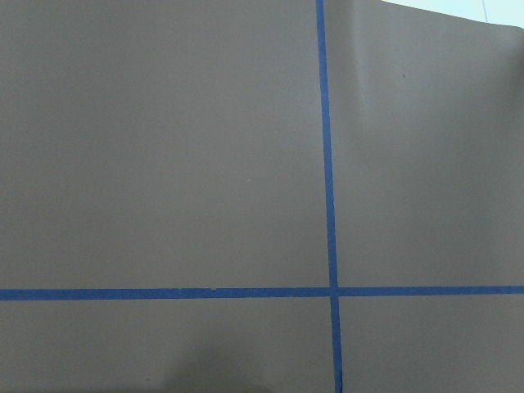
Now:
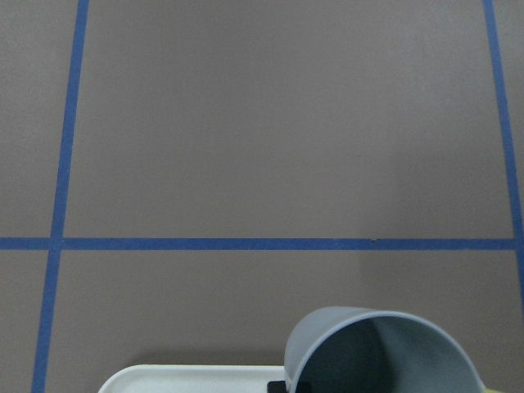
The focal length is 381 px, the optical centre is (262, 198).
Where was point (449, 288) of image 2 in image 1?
[274, 330]
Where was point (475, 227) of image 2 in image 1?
[299, 277]
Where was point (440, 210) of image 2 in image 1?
[271, 263]
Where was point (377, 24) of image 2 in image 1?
[232, 101]
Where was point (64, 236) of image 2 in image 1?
out of view
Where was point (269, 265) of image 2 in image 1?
[117, 314]
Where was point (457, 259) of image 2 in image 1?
[282, 305]
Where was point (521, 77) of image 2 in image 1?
[346, 153]
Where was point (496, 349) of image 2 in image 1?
[308, 380]
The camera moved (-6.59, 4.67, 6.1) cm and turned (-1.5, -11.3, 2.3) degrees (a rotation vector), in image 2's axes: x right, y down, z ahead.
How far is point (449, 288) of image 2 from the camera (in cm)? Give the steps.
Match in image 1: (274, 330)
Lens distortion: small
With the camera's turn undone = (274, 330) rotated by (1.5, 11.3, -2.3) degrees = (355, 320)
Shift in x = 355 - 449 = -94 px
Pixels from centre = 355 - 262 = 93 px
Depth = (focal length * move right - pixels from centre * move ahead) / shift = (381 * (-6.59) - 93 * 6.1) / (-94) = (-2510.79 - 567.3) / (-94) = -3078.09 / (-94) = 32.7 cm
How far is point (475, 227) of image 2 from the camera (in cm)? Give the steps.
Match in image 1: (299, 277)
Lens distortion: small
With the camera's turn undone = (299, 277) rotated by (1.5, 11.3, -2.3) degrees = (380, 266)
Shift in x = 380 - 475 = -95 px
Pixels from centre = 380 - 262 = 118 px
Depth = (focal length * move right - pixels from centre * move ahead) / shift = (381 * (-6.59) - 118 * 6.1) / (-95) = (-2510.79 - 719.8) / (-95) = -3230.59 / (-95) = 34.0 cm
